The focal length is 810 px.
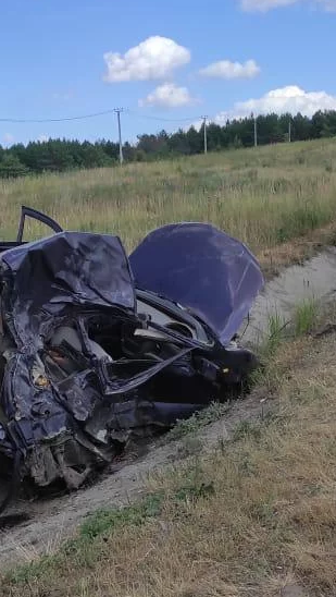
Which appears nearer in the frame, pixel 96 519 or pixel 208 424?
pixel 96 519

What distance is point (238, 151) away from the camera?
61.9 meters

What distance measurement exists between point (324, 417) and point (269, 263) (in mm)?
8829

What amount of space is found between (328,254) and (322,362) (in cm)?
927

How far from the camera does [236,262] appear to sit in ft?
27.8

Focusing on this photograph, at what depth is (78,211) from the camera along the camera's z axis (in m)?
17.7

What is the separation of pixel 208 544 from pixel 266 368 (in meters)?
4.21

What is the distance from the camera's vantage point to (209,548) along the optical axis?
3915 millimetres

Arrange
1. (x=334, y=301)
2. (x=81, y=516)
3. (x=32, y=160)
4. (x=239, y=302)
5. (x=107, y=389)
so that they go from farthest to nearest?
(x=32, y=160), (x=334, y=301), (x=239, y=302), (x=107, y=389), (x=81, y=516)

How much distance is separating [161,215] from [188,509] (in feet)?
41.9

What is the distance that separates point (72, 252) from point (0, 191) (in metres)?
21.1

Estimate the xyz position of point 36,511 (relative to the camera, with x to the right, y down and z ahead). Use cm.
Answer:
(-102, 164, 607)

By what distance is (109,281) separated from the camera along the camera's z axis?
6763 millimetres

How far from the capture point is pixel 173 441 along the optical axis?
22.2 ft

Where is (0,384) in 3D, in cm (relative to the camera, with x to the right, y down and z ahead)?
(-124, 63, 587)

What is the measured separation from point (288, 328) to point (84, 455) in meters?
4.83

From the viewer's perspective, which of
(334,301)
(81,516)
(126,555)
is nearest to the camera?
(126,555)

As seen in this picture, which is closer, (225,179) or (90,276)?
(90,276)

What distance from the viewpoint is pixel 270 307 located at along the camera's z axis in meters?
12.7

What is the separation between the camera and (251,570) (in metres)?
3.72

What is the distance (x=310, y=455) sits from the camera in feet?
16.0

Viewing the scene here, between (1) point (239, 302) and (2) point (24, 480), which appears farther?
(1) point (239, 302)

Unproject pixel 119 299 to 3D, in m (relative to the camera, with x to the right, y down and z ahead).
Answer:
(-0.41, 0.01, 6.76)
